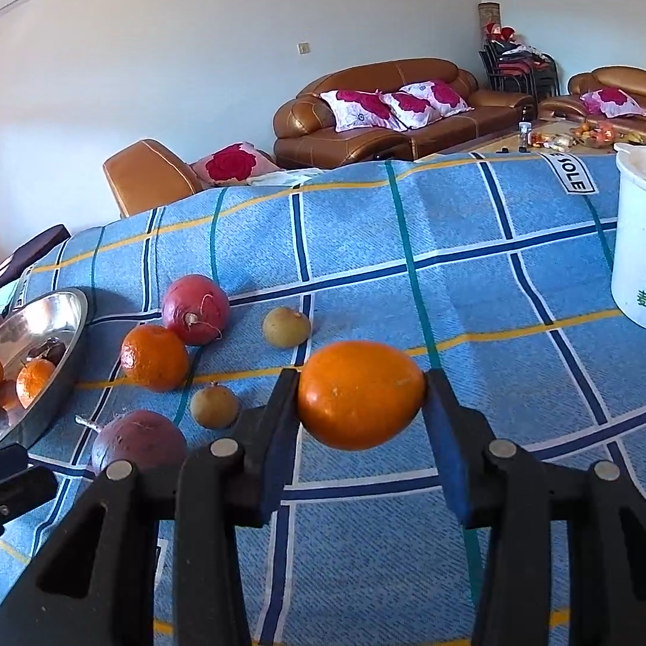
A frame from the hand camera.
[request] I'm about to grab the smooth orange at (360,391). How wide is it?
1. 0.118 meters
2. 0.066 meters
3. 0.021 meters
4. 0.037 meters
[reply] 4.
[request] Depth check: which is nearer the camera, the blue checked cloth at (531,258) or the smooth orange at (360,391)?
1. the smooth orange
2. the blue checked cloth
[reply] 1.
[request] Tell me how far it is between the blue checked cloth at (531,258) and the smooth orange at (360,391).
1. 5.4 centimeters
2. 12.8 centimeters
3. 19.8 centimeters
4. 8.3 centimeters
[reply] 3.
